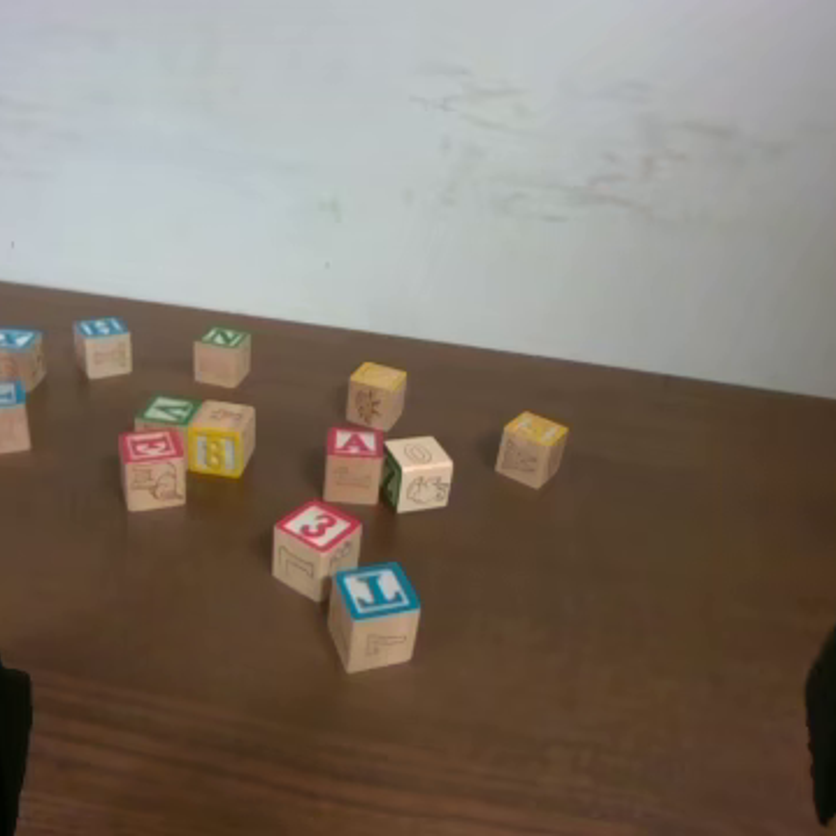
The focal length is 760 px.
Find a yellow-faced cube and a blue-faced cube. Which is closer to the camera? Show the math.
Yellow-faced cube: at (535, 440), depth ~ 44.4 cm
Blue-faced cube: at (375, 602), depth ~ 31.1 cm
Comparison: 31.1 < 44.4
Answer: blue-faced cube
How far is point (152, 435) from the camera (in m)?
0.400
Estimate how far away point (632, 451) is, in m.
0.505
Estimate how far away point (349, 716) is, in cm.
29.7
